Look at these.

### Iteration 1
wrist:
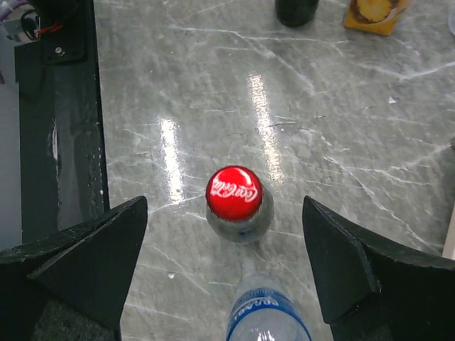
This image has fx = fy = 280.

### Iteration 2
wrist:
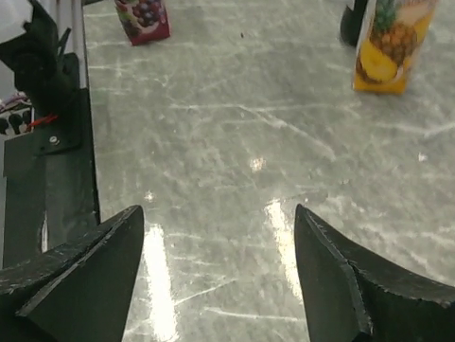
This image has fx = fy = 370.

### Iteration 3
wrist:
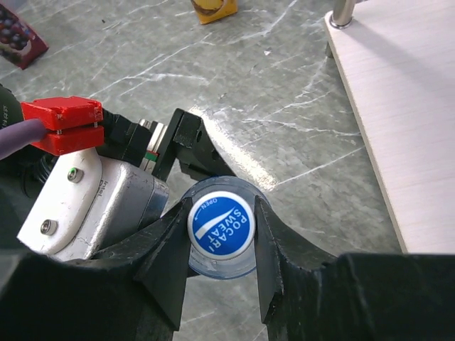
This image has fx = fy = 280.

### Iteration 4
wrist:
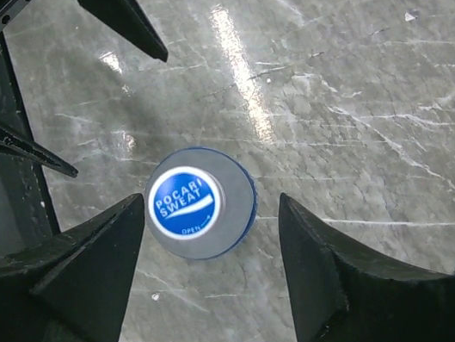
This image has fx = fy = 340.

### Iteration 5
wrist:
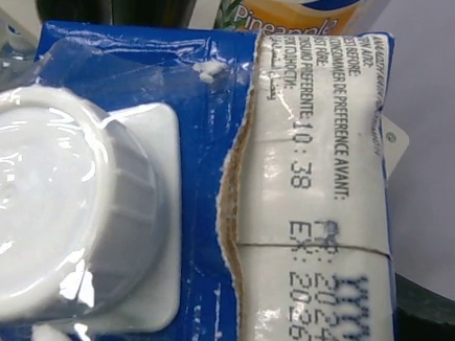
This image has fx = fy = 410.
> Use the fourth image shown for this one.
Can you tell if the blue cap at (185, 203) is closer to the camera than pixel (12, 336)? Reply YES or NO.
NO
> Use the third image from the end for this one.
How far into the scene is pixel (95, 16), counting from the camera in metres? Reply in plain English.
Maybe 0.555 m.
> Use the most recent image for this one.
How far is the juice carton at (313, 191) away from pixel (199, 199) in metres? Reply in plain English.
0.019 m or so.
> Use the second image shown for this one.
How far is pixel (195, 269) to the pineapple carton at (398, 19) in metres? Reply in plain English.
Estimated: 0.367 m.
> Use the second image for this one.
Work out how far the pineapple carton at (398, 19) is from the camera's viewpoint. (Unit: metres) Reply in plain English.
0.416 m, roughly.
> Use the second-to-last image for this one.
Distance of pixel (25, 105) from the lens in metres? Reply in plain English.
It's 0.358 m away.
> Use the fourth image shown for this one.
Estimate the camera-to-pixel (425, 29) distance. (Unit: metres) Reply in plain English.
Roughly 0.344 m from the viewpoint.
